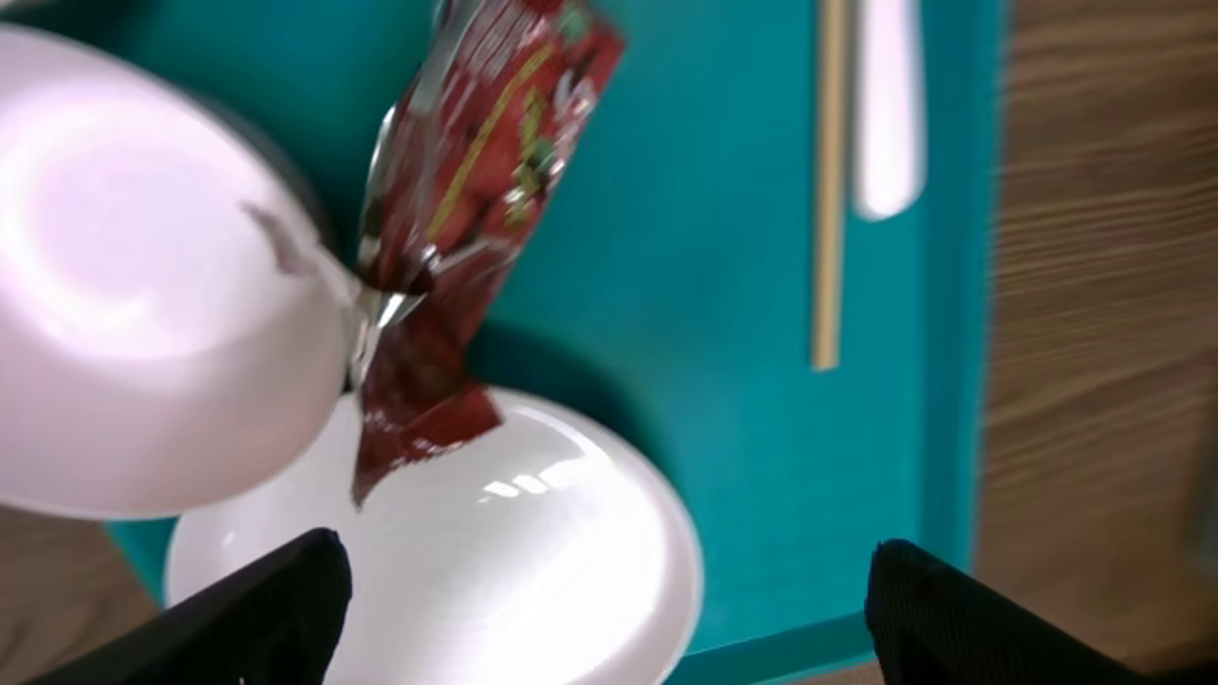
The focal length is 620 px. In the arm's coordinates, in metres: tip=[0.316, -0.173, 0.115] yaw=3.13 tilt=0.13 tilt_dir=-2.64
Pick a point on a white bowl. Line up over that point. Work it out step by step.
White bowl: pixel (522, 541)
Going straight down, the gripper lands at: (569, 309)
Error right in the image ≈ -0.019 m
Error up in the image ≈ -0.095 m
Image right, in the arm's axes = (cos(yaw), sin(yaw)) = (cos(3.13), sin(3.13)) = (-1.000, 0.012)
Image up, in the arm's axes = (-sin(yaw), cos(yaw)) = (-0.012, -1.000)
Move = error right · image right + error up · image up = -0.019 · (-1.000, 0.012) + (-0.095) · (-0.012, -1.000) = (0.020, 0.095) m
Target = tip + move = (0.316, -0.173) + (0.020, 0.095) = (0.336, -0.078) m
Length of the move = √(0.020² + 0.095²) = 0.097 m
Lined up already (within 0.02 m)? 0.097 ≥ 0.02, so no
